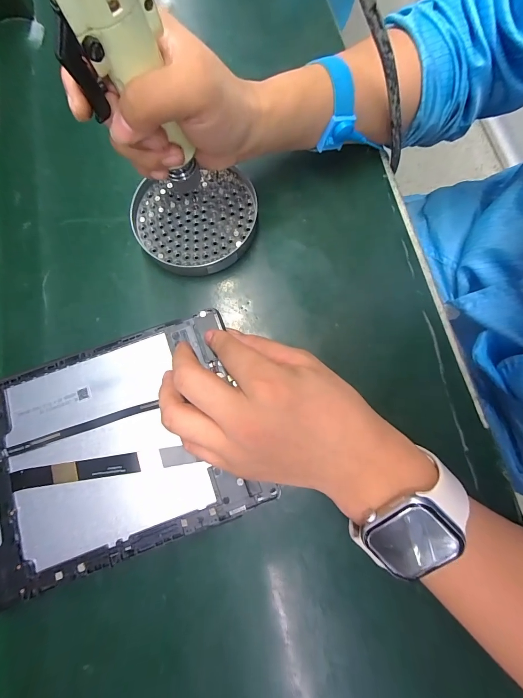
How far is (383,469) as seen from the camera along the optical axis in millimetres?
188

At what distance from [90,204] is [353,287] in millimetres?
270

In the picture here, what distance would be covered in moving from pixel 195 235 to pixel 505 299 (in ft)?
1.022

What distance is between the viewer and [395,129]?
0.260 m

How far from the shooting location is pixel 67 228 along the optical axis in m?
0.281

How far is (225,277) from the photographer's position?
0.280 m

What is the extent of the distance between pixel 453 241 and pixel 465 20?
0.210 m

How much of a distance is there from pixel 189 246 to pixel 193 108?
0.121 metres

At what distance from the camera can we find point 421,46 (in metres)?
0.234

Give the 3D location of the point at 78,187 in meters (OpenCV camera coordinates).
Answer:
(-0.189, -0.168, 0.296)

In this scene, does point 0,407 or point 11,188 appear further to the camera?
point 11,188

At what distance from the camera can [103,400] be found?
9.21 inches

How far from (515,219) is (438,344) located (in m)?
0.165

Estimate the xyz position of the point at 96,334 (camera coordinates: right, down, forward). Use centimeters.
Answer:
(-14.8, -1.4, 26.6)

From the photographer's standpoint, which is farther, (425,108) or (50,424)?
(425,108)

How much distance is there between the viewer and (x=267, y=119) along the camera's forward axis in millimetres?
211

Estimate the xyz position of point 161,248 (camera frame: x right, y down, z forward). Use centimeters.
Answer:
(-9.3, -9.4, 27.4)

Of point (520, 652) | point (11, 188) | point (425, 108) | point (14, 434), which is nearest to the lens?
point (520, 652)

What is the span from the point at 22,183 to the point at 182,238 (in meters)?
0.186

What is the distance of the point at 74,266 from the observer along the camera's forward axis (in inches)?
10.80

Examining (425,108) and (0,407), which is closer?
(0,407)

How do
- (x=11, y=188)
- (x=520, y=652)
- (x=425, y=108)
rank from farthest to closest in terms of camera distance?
(x=11, y=188) → (x=425, y=108) → (x=520, y=652)

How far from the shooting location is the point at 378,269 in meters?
0.282
